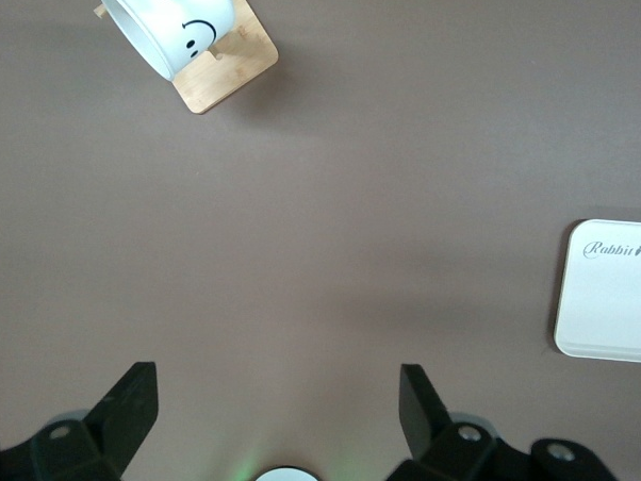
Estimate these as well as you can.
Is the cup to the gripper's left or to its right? From what I can see, left.
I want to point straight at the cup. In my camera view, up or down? Camera frame says up.
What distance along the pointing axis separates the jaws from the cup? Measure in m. Roughly 0.204 metres ahead of the tips.
